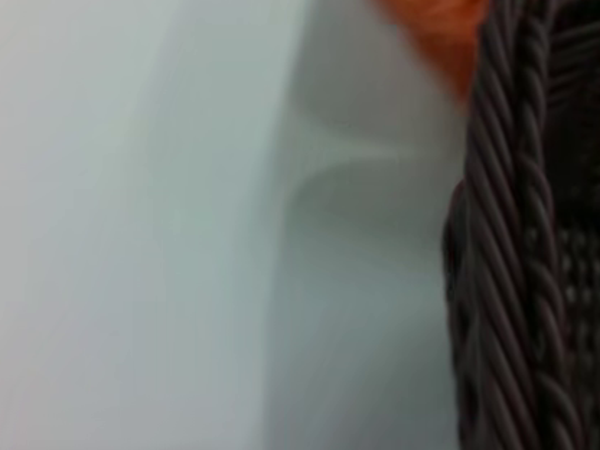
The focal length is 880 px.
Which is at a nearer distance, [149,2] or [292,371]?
[292,371]

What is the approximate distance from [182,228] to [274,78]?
0.284 feet

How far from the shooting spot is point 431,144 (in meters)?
0.383

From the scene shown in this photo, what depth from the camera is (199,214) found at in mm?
370

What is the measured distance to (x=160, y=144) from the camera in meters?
0.387

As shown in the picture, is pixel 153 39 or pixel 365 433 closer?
pixel 365 433

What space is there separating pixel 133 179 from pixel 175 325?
7.1 cm

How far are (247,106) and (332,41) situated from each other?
5.4 centimetres

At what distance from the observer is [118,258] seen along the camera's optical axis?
1.182ft

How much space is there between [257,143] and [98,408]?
0.428 feet

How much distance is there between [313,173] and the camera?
0.378 meters

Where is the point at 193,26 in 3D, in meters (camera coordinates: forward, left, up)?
(0.418, 0.051, 0.095)

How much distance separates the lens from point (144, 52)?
412 millimetres

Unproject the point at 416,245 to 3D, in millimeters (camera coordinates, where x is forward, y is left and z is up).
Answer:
(360, -48, -9)

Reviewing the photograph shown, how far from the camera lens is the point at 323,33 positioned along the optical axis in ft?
1.359

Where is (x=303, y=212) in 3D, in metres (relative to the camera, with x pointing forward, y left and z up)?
(0.369, -0.002, 0.005)

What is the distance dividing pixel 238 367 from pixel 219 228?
6.1 centimetres

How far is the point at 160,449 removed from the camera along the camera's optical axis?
32.5cm

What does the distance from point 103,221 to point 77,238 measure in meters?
0.013

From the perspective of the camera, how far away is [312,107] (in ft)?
1.293

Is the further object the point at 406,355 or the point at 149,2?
the point at 149,2
